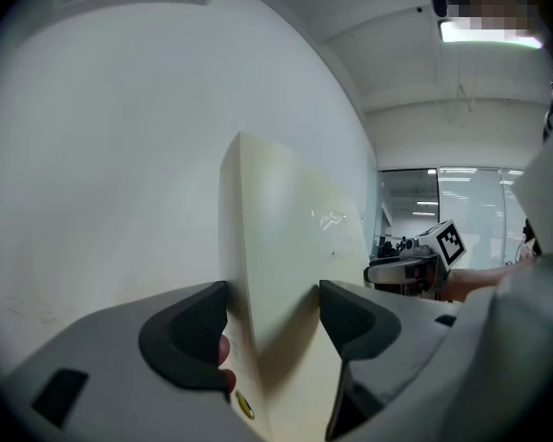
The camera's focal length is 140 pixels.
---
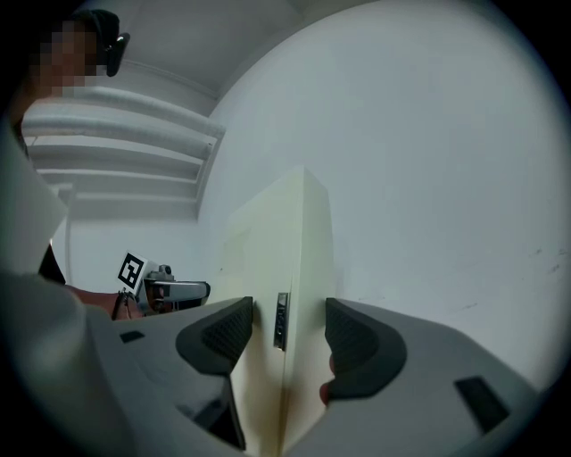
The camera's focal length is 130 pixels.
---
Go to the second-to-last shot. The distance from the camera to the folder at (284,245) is 0.10 m.
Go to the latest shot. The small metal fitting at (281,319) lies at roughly 0.08 m from the camera.
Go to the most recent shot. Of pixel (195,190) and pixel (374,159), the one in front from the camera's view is pixel (374,159).
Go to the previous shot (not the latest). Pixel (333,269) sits 0.12 m from the camera.
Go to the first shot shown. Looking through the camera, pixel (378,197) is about 1.87 m away.
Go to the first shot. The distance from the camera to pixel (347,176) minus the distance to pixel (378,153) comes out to -0.94 m.
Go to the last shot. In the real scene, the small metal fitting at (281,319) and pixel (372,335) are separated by 0.06 m, point to point.
